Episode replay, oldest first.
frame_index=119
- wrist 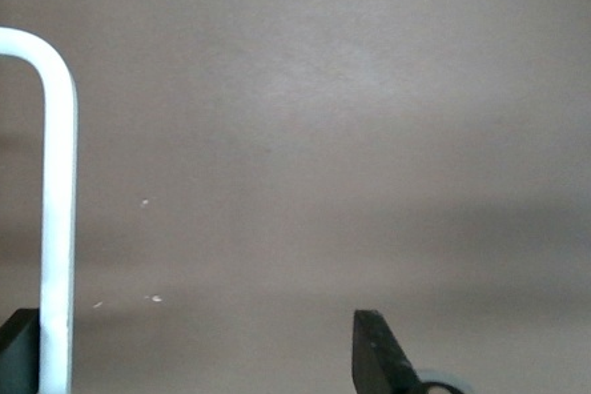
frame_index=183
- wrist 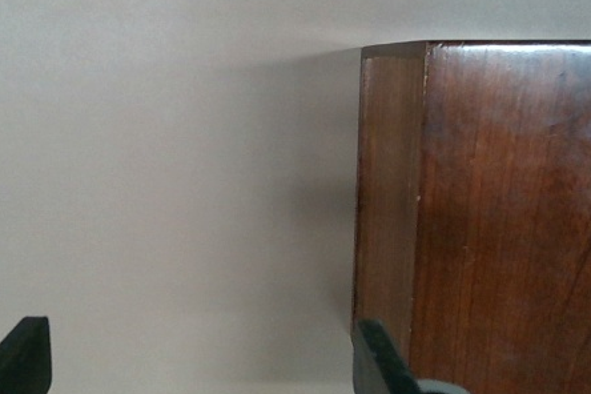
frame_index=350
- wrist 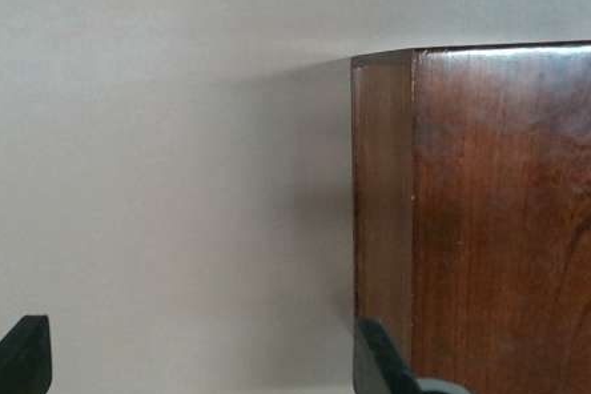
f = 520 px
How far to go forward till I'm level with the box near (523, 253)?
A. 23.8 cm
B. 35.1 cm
A
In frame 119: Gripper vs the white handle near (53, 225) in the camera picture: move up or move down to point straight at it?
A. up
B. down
A
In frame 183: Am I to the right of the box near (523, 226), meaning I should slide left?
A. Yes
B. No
B
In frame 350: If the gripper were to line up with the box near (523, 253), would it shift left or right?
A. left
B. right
B
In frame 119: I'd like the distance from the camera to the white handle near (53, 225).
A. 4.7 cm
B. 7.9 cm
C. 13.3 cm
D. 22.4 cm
C
